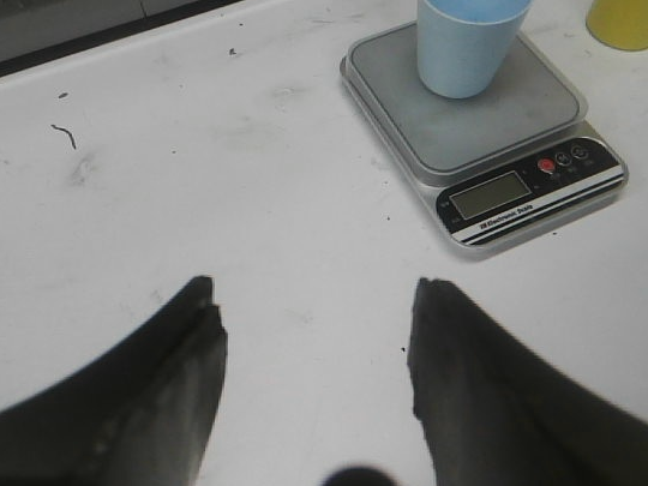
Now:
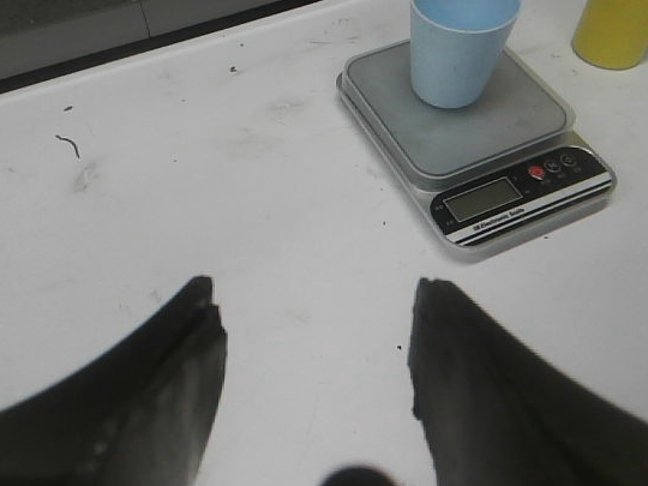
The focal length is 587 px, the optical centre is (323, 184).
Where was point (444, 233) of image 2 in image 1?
[450, 231]
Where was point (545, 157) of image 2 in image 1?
[555, 150]
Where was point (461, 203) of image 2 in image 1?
[468, 199]
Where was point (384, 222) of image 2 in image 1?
[388, 217]
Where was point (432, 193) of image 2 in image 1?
[438, 189]
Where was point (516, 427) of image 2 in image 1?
on the gripper
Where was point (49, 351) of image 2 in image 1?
[50, 353]
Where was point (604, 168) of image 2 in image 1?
[616, 161]
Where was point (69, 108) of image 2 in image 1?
[64, 95]
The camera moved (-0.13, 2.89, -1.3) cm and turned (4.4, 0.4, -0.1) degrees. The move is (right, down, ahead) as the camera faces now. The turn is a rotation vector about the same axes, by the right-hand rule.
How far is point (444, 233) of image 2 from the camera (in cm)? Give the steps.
Same point in image 1: (450, 231)
Lens distortion: small
Corrected for the turn = (450, 231) rotated by (-4.4, -0.4, 0.1) degrees = (447, 277)
Disparity in y = 277 - 233 = 44 px
Pixels from centre = 277 - 184 = 93 px
Depth = (focal length * move down - pixels from centre * move ahead) / disparity = (587 * 2.89 - 93 * (-1.3)) / 44 = (1696.43 - (-120.9)) / 44 = 1817.33 / 44 = 41.3 cm
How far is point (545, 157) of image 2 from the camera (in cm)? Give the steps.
Same point in image 1: (555, 150)
Lens distortion: small
Corrected for the turn = (555, 150) rotated by (-4.4, -0.4, 0.1) degrees = (550, 196)
Disparity in y = 196 - 157 = 39 px
Pixels from centre = 196 - 184 = 12 px
Depth = (focal length * move down - pixels from centre * move ahead) / disparity = (587 * 2.89 - 12 * (-1.3)) / 39 = (1696.43 - (-15.6)) / 39 = 1712.03 / 39 = 43.9 cm
